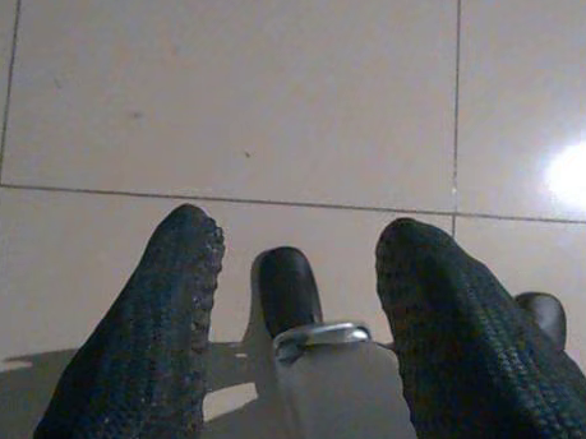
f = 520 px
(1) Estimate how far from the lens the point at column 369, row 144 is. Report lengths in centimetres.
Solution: 67.2 cm
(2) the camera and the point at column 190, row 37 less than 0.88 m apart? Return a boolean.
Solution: true
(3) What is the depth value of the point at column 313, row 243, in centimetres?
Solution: 66.2 cm
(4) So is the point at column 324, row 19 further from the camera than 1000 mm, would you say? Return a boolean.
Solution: false
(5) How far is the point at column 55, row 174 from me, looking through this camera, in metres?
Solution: 0.637 m
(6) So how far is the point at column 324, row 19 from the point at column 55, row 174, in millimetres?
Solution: 397 mm
